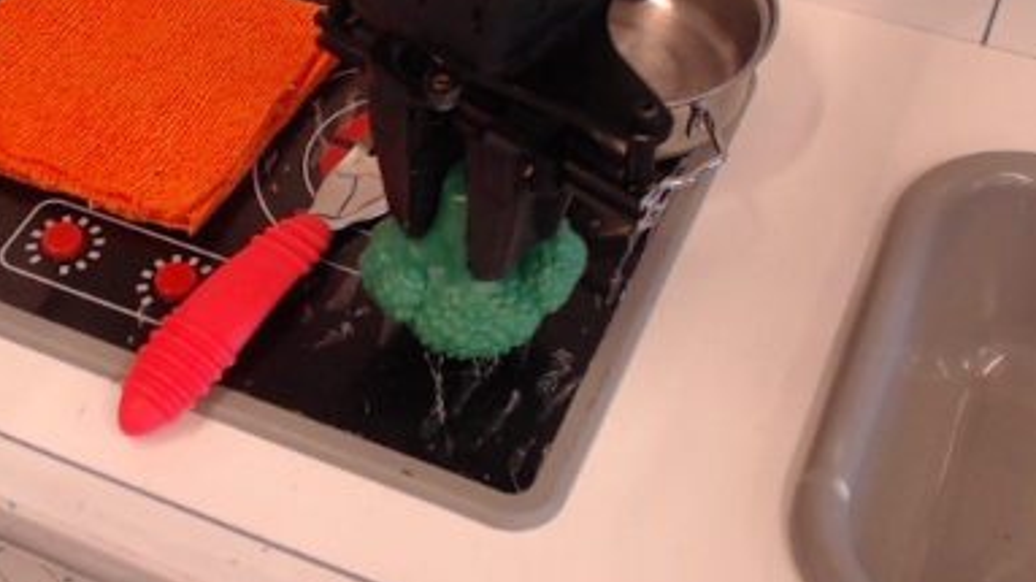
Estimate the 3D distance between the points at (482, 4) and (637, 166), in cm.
4.9
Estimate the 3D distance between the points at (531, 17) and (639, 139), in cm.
3.7
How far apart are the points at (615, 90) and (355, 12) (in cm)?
8.0
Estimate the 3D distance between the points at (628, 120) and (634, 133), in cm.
0.4
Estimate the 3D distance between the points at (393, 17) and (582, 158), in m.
0.055
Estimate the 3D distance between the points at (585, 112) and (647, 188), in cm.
2.4
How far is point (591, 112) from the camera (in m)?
0.353
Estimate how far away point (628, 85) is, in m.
0.359
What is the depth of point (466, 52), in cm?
36.6
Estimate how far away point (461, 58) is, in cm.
36.8
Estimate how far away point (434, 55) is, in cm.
37.1
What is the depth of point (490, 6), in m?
0.350
